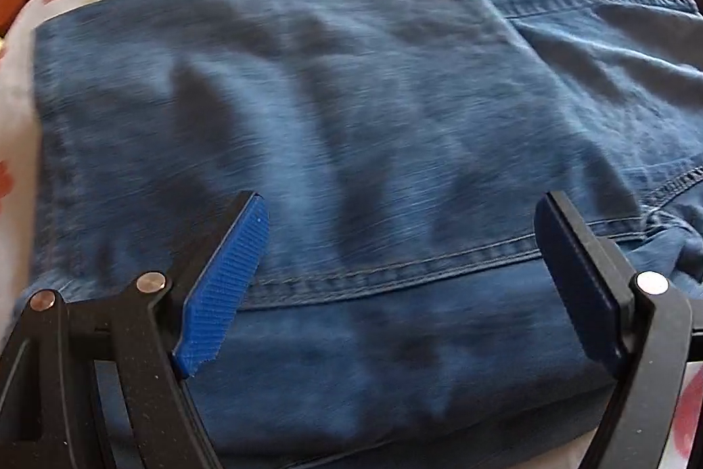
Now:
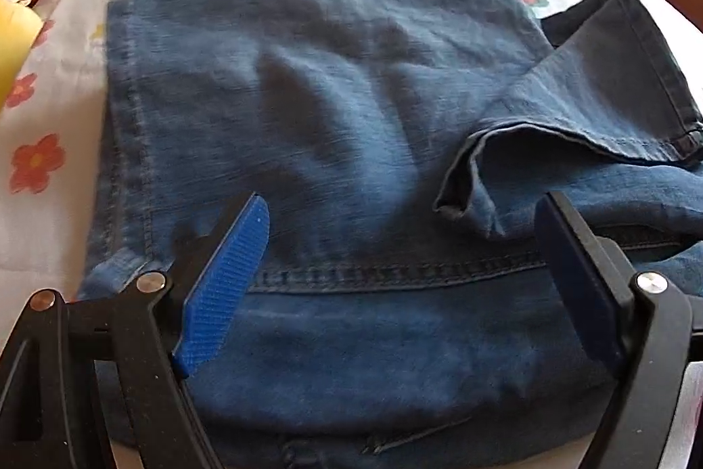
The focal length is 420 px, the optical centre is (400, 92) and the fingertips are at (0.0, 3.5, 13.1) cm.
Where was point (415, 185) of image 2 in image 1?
[328, 188]
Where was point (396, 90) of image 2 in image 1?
[315, 85]
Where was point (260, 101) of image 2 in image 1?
[173, 112]
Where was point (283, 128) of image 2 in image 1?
[194, 137]
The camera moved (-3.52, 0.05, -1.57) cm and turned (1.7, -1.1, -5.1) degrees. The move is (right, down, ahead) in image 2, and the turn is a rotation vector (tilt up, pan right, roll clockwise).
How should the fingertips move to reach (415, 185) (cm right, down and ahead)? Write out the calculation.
In image 1: (328, 188)
Lens distortion: small
Corrected for the turn = (328, 188) rotated by (-1.7, 1.1, 5.1) degrees = (327, 194)
Parallax in x = 327 − 415 = -88 px
Pixels from centre = 327 − 400 = -73 px
Depth = (focal length × move right − pixels from centre × move ahead) / parallax = (420 × (-3.52) − (-73) × (-1.57)) / (-88) = (-1478.4 − 114.61) / (-88) = -1593.01 / (-88) = 18.1 cm
Right of the camera = (x − centre x) × depth / focal length = (415 − 400) × 18.1 / 420 = 0.6 cm
Down from the camera = (y − centre y) × depth / focal length = (185 − 92) × 18.1 / 420 = 4.0 cm
From the fingertips = (right, down, depth) − fingertips = (0.6, 4.0, 18.1) − (0.0, 3.5, 13.1) = (0.6, 0.5, 5.0) cm
Between the fingers? no
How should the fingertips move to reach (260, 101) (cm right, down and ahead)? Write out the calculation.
In image 1: (173, 112)
Lens distortion: too large to triangulate
Depth by eye ≈ 18.7 cm
Right of the camera ≈ -6.5 cm
Down from the camera ≈ 0.4 cm
From the fingertips = (right, down, depth) − fingertips = (-6.5, 0.4, 18.7) − (0.0, 3.5, 13.1) = (-6.5, -3.1, 5.6) cm
Between the fingers? no
